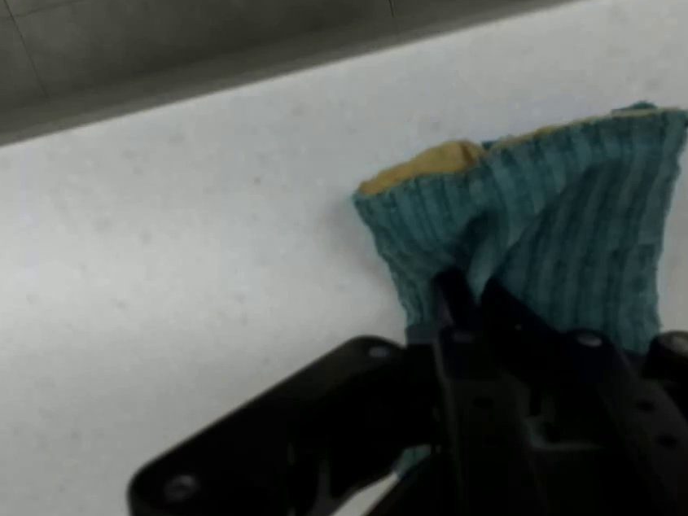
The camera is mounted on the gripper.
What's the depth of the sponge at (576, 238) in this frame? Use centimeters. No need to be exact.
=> 15cm
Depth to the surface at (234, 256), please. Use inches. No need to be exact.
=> 7in
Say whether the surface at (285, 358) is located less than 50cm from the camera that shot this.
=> yes
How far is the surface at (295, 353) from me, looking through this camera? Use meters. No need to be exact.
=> 0.19m
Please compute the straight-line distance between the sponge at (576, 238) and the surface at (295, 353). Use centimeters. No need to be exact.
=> 9cm
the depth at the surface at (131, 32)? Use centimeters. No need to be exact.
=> 101cm
